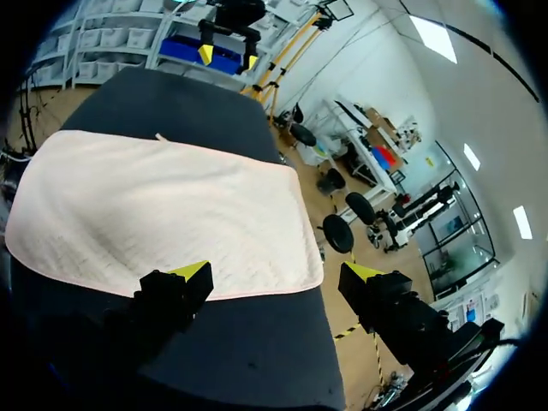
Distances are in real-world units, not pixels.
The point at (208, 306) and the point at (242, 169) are 12.4 inches apart.
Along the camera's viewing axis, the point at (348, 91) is 80.5 inches out.
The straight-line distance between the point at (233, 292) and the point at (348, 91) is 106.4 inches.
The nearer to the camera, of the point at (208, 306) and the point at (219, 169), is the point at (208, 306).
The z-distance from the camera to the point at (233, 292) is 10.3 inches.
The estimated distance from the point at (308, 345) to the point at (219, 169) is 16.6 inches.
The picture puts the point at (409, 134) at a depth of 105.9 inches.
